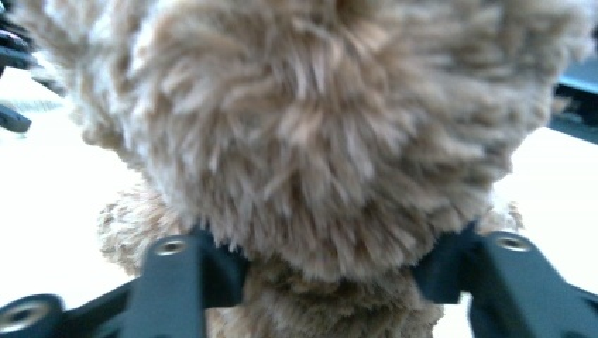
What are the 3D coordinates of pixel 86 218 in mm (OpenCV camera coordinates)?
(-185, 44, 266)

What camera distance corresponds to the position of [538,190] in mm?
312

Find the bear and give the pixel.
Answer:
(318, 141)

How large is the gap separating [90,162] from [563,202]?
1.591ft

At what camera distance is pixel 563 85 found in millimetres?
1670

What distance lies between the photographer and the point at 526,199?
302mm

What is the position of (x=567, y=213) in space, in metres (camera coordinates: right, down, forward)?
(0.256, 0.043, 0.290)

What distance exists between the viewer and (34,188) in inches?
11.59

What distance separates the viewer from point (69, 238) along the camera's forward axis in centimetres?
25.1

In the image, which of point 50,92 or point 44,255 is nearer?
point 44,255

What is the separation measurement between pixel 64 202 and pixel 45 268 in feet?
0.24

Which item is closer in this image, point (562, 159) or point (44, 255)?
point (44, 255)

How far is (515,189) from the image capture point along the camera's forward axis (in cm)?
31.2

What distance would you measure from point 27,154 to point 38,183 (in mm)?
61

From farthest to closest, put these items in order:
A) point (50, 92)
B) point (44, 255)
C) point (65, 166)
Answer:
1. point (50, 92)
2. point (65, 166)
3. point (44, 255)

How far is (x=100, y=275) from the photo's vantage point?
0.736 feet

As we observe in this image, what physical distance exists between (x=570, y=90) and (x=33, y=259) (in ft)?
7.53

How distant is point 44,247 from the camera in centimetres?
24.5
